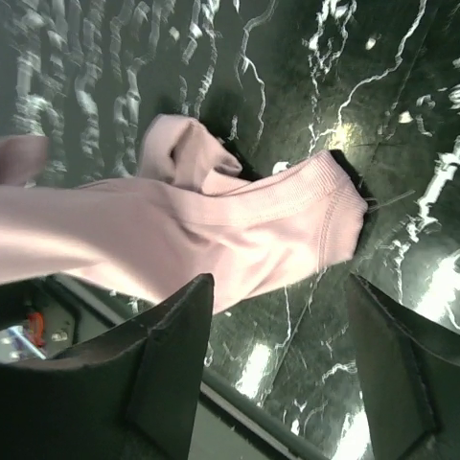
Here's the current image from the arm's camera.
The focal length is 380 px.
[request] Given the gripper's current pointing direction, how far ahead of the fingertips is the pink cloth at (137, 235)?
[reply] About 74 millimetres
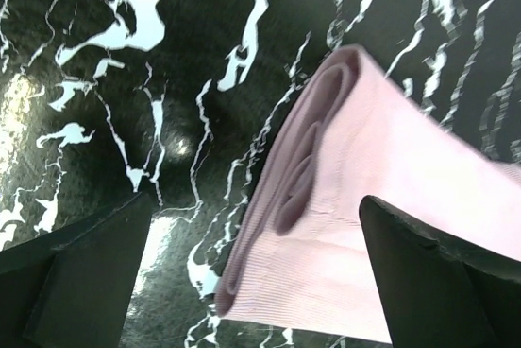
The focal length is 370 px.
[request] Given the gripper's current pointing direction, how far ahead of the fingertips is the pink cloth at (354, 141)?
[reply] About 47 millimetres
